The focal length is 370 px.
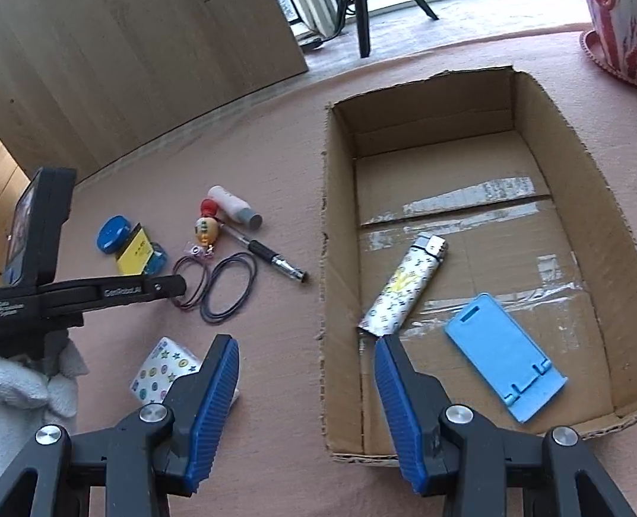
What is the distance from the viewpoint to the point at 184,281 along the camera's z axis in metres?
0.292

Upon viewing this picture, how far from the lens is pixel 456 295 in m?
0.216

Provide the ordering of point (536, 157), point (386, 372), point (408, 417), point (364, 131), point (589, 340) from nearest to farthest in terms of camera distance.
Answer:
point (408, 417)
point (386, 372)
point (589, 340)
point (536, 157)
point (364, 131)

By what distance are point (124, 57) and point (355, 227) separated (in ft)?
1.320

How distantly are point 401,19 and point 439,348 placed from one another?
482 millimetres

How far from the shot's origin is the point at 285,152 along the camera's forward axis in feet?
1.158

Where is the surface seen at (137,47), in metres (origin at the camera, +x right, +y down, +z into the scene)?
(-0.240, -0.281, 0.386)

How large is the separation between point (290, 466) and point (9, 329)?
7.17 inches

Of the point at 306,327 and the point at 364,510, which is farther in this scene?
the point at 306,327

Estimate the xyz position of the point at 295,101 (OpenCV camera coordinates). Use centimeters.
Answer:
(-2.5, -18.2, 39.8)

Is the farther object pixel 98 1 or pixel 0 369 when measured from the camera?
pixel 98 1

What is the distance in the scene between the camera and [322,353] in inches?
6.42

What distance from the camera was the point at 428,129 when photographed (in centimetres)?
27.6

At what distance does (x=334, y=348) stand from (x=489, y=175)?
0.579 feet

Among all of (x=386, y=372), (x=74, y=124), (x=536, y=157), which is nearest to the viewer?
(x=386, y=372)

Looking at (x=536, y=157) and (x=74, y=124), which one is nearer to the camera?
(x=536, y=157)

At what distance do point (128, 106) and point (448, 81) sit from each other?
1.418ft

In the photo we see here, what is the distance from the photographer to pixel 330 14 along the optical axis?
46.3 cm

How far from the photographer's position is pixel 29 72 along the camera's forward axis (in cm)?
37.2

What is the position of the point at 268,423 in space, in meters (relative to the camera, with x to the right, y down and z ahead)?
(-0.031, 0.107, 0.219)

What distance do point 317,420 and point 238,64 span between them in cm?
42.6

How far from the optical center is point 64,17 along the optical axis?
329mm

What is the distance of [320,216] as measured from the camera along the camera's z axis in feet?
0.968
